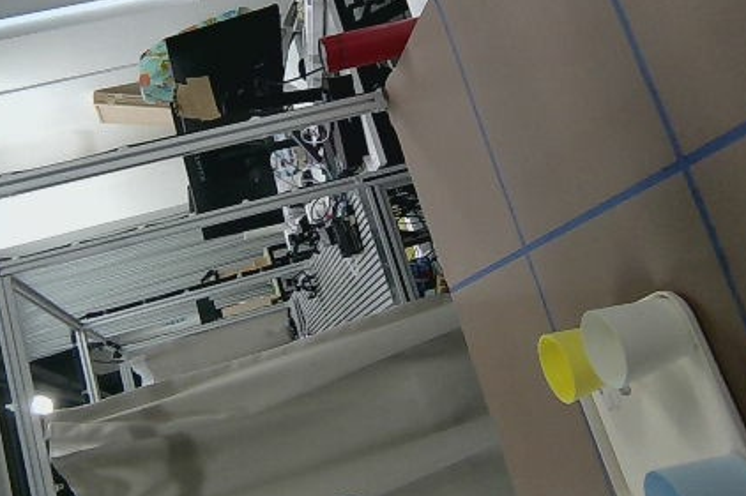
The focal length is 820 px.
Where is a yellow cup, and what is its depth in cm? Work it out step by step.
Pixel: (566, 366)
Edge pixels: (554, 334), (581, 398)
Apparent size = sqrt((581 - 554)**2 + (398 - 334)**2) = 69 px
Real size ~ 7.0 cm
Depth = focal length * real size / apparent size = 820 * 7.0 / 69 = 83.2 cm
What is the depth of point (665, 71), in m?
0.711
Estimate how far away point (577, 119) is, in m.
0.882
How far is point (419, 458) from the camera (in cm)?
197.8
